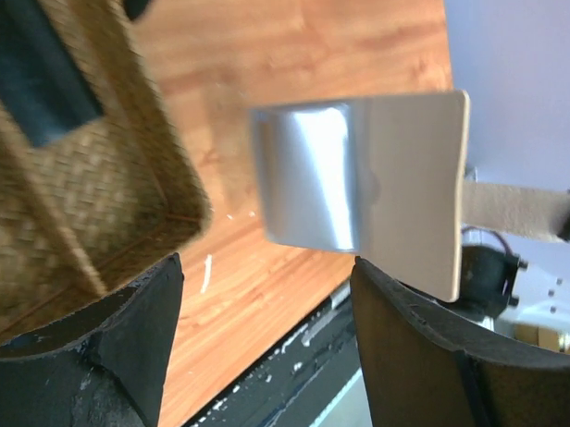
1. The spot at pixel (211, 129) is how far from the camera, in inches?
Maybe 13.4 inches.
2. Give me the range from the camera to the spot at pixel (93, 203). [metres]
The camera is 0.274 metres from the spot at pixel (93, 203).
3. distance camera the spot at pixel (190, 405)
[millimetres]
Maybe 342 millimetres.
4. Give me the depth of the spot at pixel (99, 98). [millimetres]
The spot at pixel (99, 98) sits about 270 millimetres away.
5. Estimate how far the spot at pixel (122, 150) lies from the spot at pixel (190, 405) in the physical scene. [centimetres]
It's about 22.4 centimetres.
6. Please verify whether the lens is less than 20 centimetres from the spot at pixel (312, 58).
No.
